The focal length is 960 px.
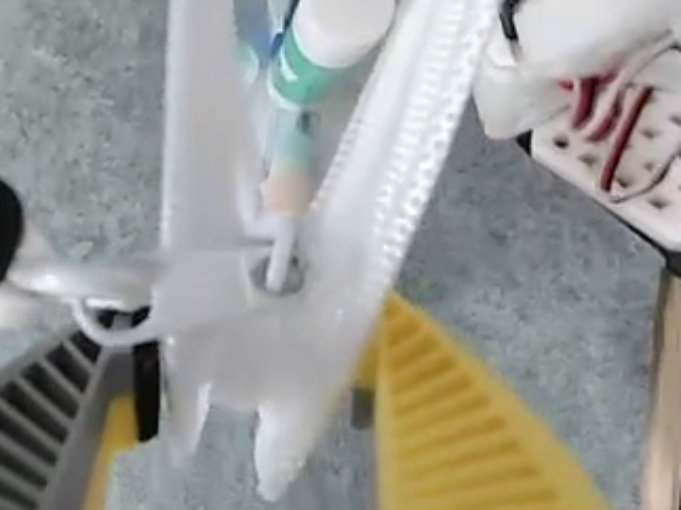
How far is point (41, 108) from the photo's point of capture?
13.14 inches

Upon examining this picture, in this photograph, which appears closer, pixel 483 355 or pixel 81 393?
pixel 81 393

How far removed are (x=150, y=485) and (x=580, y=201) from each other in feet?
0.526

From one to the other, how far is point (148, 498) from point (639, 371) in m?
0.153

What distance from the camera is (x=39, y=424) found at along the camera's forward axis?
0.106m

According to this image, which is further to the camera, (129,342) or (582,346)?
(582,346)

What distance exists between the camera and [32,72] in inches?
13.23

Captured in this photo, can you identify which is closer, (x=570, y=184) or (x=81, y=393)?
(x=81, y=393)

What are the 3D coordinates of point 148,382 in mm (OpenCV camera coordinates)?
(-24, 16, 122)

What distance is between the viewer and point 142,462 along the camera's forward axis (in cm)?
31.2

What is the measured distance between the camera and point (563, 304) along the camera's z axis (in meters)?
0.300

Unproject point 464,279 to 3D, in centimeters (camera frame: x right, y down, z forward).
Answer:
(3.7, 0.7, 30.5)

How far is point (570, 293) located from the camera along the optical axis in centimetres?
30.0

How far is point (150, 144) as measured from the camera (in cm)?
32.6

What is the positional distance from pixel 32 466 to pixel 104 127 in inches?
9.75

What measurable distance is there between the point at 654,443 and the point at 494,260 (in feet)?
0.216

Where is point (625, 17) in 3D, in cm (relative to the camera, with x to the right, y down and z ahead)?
(5.1, -4.3, 18.1)

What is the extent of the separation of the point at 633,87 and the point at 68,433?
0.210m

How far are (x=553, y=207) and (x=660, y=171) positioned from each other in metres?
0.033

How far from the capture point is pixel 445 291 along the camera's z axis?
0.306 meters

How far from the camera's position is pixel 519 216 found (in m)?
0.305
